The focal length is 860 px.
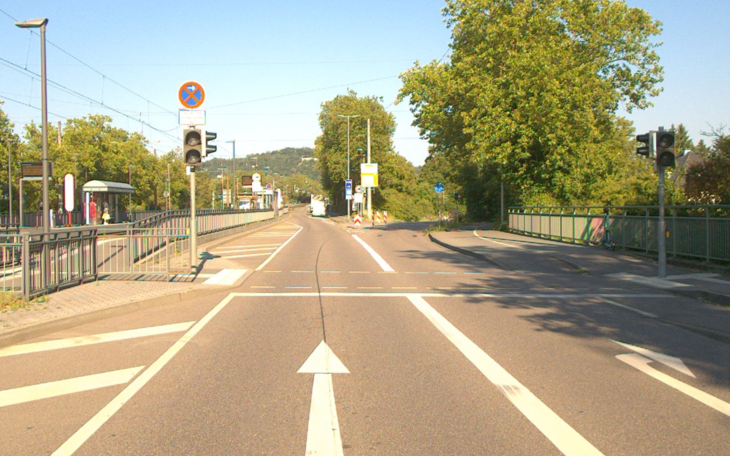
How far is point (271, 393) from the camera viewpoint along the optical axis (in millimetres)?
7212

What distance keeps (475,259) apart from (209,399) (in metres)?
19.6

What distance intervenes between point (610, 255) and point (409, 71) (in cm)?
2827

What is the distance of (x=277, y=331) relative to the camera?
10818 mm

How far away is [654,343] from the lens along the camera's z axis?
33.1 ft

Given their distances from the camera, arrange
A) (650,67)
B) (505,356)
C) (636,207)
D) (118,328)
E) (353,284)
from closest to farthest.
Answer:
(505,356)
(118,328)
(353,284)
(636,207)
(650,67)

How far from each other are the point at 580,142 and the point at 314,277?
95.0ft

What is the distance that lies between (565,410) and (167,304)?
27.6 feet

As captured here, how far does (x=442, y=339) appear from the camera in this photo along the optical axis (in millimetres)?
10133

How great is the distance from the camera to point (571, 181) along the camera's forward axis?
146 ft

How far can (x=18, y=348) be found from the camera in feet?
30.4

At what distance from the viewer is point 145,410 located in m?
6.46

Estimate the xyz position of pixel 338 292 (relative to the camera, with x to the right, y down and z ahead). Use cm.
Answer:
(-48, 113, 1567)

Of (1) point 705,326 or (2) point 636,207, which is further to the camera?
(2) point 636,207

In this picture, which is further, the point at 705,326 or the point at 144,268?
the point at 144,268

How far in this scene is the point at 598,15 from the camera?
42.4 metres

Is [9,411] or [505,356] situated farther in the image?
[505,356]

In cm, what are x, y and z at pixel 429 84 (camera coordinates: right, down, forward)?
(359, -756, 4718)

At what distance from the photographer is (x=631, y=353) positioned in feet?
30.5

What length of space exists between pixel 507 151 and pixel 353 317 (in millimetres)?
31952

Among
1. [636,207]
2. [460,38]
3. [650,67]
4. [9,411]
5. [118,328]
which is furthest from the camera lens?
[460,38]

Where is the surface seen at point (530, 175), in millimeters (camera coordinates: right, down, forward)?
(9190, -2787, 47855)

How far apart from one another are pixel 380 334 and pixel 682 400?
428 cm
